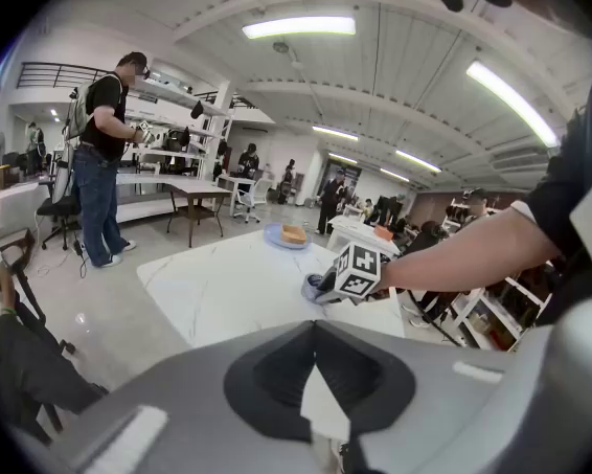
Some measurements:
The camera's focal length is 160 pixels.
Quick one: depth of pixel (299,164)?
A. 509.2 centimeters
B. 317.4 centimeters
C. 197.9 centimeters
A

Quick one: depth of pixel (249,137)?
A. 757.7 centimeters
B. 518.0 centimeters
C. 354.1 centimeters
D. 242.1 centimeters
B

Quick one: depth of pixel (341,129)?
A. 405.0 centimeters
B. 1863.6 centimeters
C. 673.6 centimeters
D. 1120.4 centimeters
A

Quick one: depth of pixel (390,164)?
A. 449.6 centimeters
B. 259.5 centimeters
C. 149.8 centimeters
A

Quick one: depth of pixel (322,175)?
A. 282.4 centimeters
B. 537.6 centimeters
B

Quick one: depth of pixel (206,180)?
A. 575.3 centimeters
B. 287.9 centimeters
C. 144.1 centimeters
B

